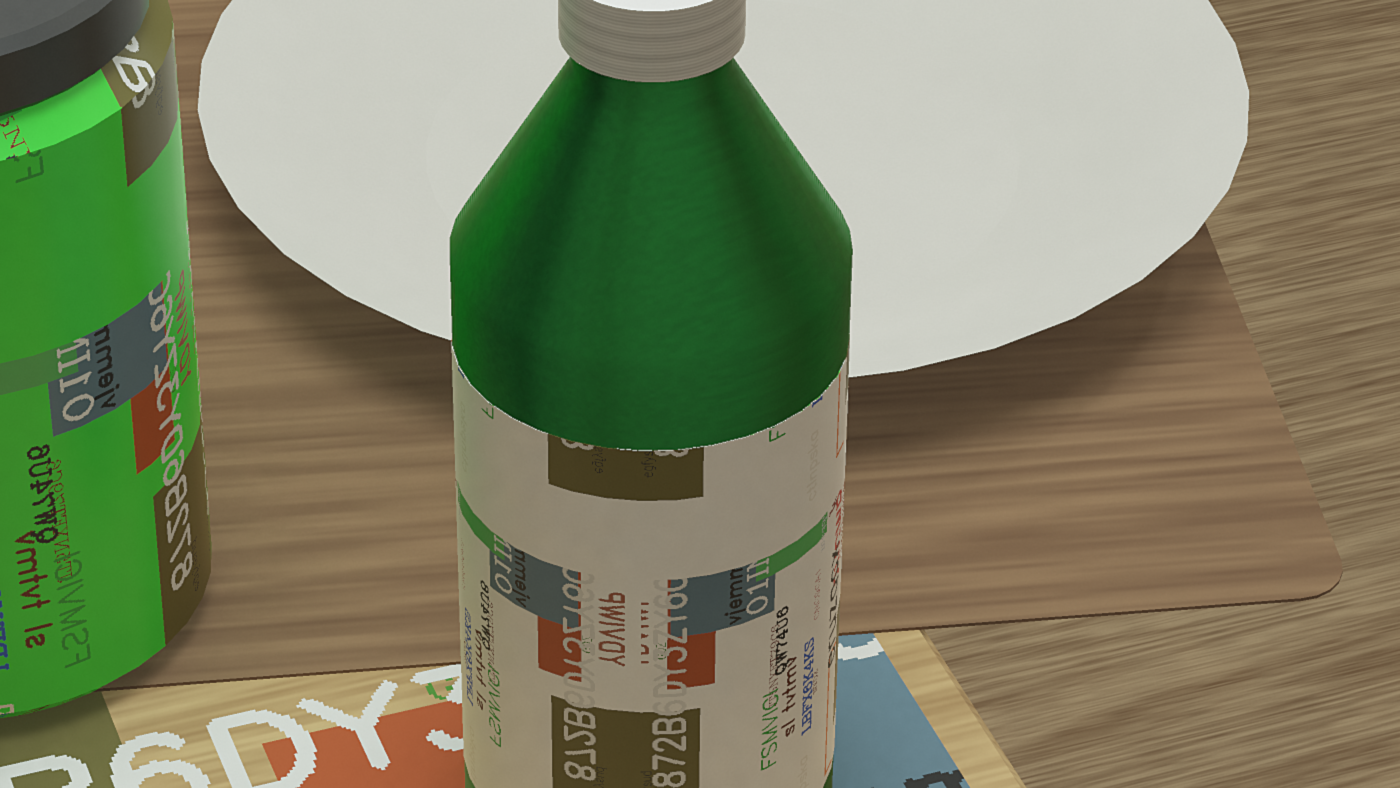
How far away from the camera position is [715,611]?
2.328ft

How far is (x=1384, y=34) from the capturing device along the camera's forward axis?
2281 mm

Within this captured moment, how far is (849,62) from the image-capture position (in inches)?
38.40

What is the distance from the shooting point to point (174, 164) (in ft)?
2.487

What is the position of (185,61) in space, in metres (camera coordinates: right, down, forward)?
(-0.119, -0.077, 0.980)

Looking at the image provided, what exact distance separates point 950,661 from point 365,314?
0.981m

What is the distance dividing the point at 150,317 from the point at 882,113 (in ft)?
0.810

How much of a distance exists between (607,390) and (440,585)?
154 mm

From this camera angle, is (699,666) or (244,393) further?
(244,393)

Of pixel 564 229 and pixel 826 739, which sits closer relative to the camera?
pixel 564 229

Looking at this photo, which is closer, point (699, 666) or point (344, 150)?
point (699, 666)

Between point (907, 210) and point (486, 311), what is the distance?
25.4cm

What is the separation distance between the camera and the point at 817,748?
29.50 inches

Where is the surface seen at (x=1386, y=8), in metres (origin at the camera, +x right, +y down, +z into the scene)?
(0.372, -0.209, 2.303)

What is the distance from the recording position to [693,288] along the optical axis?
676mm

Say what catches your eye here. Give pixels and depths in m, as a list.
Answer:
- plate (890, 103): 0.961 m

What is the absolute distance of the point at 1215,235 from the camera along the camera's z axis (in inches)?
83.63

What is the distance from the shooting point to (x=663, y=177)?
0.674m
